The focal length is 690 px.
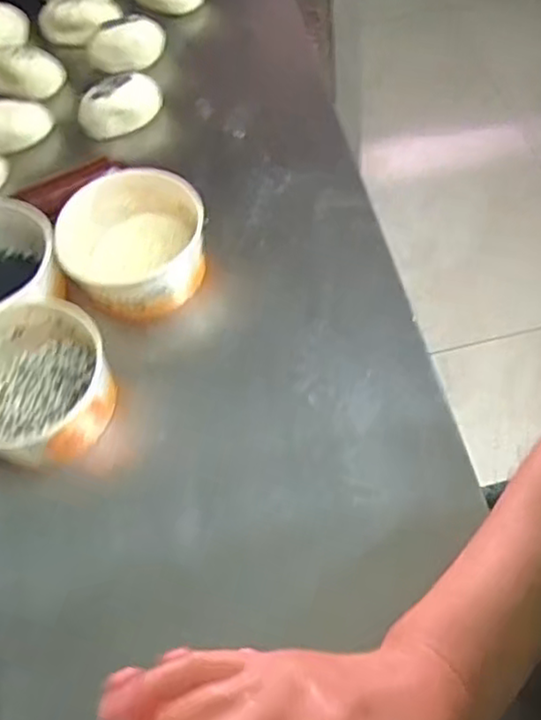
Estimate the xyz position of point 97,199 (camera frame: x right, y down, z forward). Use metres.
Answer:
(-0.177, -0.165, 0.721)

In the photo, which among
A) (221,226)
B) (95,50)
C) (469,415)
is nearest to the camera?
(221,226)

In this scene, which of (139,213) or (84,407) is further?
(139,213)

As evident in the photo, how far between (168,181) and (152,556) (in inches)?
13.57

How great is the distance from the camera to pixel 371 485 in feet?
1.832

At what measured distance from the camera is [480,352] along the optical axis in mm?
1589

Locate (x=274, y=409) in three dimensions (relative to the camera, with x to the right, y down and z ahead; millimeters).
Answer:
(4, 43, 598)

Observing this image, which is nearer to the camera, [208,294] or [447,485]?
[447,485]

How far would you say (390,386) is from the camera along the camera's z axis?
1.941ft

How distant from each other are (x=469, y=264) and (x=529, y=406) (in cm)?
36.7

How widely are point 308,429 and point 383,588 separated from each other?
14.1cm

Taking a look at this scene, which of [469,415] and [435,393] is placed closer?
[435,393]

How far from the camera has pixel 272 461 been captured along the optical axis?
0.577m

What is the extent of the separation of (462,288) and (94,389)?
1216mm

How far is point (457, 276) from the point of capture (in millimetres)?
1631

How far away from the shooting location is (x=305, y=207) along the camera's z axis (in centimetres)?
71.3

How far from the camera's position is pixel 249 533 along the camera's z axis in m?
0.554

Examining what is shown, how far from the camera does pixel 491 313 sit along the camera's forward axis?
1599mm

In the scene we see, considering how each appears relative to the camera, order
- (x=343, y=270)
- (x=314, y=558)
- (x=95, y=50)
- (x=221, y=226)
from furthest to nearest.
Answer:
1. (x=95, y=50)
2. (x=221, y=226)
3. (x=343, y=270)
4. (x=314, y=558)

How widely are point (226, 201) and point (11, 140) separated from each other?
26.6cm

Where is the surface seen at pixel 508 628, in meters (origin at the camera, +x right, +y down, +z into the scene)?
(0.100, 0.112, 0.286)

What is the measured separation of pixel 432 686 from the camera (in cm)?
26.4

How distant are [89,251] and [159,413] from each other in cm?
24.4
